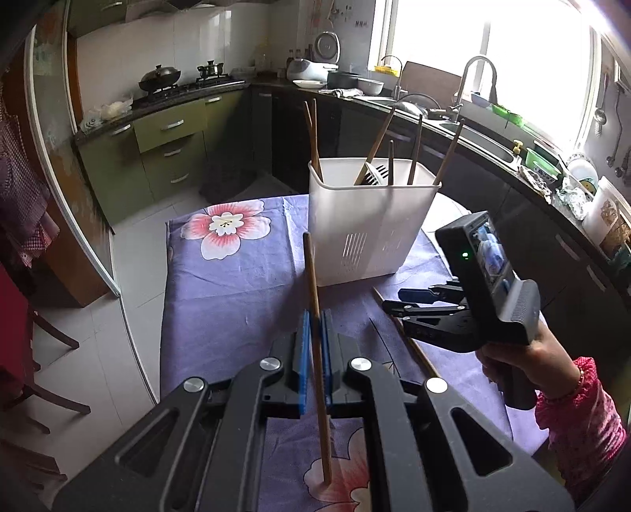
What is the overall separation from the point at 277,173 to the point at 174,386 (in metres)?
1.699

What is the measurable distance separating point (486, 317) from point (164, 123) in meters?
1.634

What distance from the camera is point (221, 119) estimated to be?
4.630 feet

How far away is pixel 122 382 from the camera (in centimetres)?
74.0

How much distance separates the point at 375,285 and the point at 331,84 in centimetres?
133.3

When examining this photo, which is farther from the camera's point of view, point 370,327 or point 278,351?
point 370,327

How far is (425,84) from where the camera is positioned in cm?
102.1

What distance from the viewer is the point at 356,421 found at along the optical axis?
0.211m

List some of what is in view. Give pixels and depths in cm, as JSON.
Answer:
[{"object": "purple floral cloth", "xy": [236, 284], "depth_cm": 32.2}, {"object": "sink", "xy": [488, 142], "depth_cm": 86.4}, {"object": "white slotted utensil holder", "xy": [366, 224], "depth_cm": 25.3}, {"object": "wooden chopstick", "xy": [313, 284], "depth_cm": 14.5}]

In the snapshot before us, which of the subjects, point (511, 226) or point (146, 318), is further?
point (146, 318)

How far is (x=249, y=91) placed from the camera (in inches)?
54.75

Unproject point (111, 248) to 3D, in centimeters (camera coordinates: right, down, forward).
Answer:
(-135.9, -6.4, 121.1)

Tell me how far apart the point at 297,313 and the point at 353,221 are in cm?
13.4

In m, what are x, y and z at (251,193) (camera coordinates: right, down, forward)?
(-0.465, -0.487, 1.742)

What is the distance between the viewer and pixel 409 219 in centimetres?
26.4

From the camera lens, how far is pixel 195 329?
0.886 feet

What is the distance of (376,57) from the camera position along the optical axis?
119.6 centimetres

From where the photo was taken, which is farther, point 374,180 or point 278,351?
point 374,180
